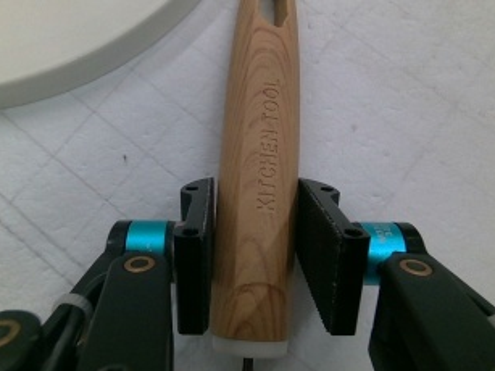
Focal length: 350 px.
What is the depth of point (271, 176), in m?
0.096
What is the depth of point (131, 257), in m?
0.070
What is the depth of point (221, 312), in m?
0.085
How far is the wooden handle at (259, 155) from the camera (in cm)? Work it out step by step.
True size ≈ 9.1 cm
Edge pixels: (248, 341), (268, 24)
Size in pixels = √((268 - 248)² + (341 - 24)²) = 318 px
Distance from the camera = focal length × true size / size in pixels = 350 × 9.1 / 318 = 10.0 cm
